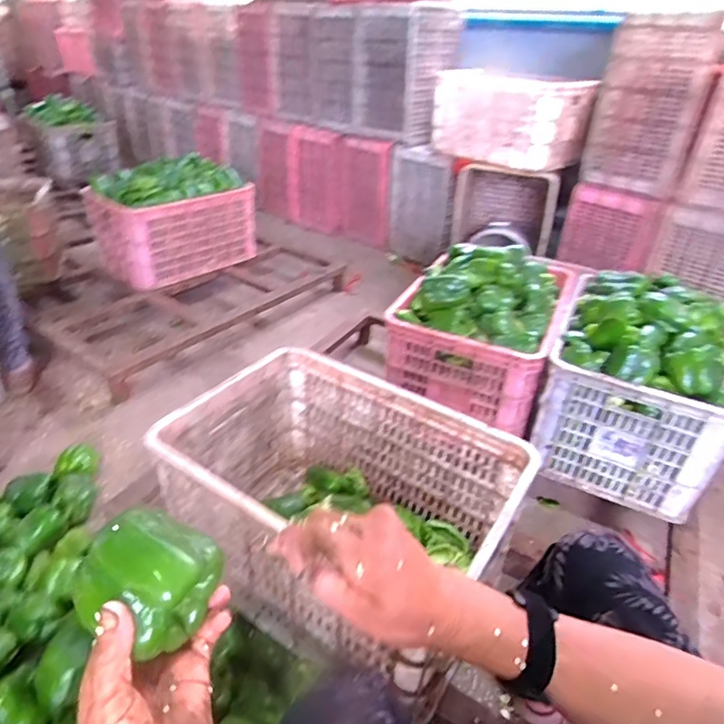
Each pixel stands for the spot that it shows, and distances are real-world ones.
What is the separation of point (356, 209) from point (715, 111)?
3.897 feet

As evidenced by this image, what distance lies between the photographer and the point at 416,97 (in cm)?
158.4

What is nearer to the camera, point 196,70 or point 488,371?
point 488,371

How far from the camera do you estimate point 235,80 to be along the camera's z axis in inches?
78.85

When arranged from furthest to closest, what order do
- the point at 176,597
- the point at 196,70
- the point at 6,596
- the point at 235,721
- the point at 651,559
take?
the point at 196,70
the point at 651,559
the point at 6,596
the point at 235,721
the point at 176,597

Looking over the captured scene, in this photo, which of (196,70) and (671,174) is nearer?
(671,174)

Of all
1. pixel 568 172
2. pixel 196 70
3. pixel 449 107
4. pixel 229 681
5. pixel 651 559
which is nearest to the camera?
pixel 229 681

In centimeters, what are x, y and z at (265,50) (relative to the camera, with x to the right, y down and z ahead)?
(-35.3, -113.6, 186.6)

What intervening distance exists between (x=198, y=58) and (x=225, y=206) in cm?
97.6

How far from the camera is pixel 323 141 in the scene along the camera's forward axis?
1.89 meters

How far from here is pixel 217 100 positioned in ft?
6.88

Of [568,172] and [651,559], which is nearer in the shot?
[651,559]

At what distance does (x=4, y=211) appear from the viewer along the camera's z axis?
5.511ft

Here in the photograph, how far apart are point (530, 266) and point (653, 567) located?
652 mm

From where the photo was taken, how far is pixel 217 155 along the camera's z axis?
2.26 m

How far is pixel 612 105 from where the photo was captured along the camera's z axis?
1.14 meters

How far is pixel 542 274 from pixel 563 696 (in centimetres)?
89.9

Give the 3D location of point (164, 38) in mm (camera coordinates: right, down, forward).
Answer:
(-877, -1436, 2265)

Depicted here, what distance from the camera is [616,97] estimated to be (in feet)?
3.70

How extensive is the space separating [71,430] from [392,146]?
128.6 cm

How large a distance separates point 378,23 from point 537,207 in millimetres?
735

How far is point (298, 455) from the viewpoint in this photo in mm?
1087

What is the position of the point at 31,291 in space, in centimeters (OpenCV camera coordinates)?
(-108.3, -23.0, 167.5)
